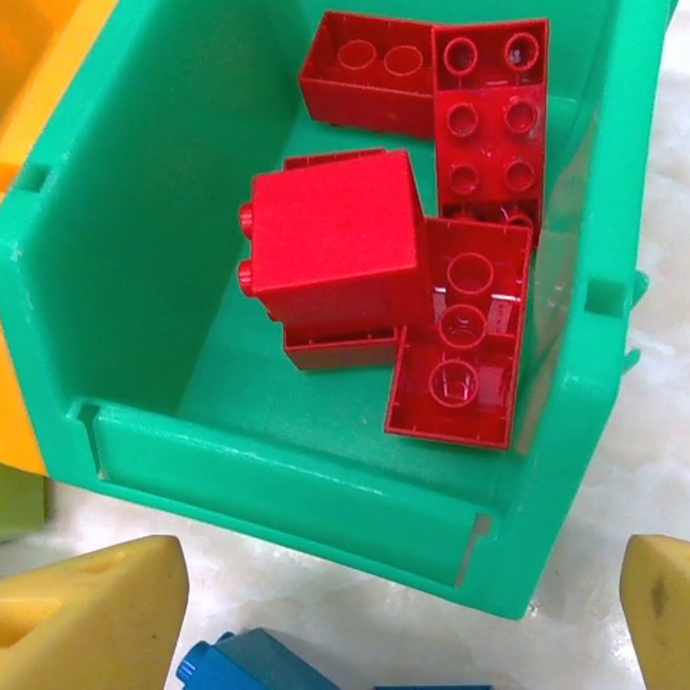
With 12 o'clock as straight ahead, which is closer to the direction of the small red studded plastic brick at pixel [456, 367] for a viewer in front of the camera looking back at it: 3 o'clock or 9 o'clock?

9 o'clock

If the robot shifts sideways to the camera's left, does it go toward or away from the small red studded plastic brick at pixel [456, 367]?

Away from

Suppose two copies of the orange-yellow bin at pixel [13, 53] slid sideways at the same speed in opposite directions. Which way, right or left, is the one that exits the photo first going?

Left

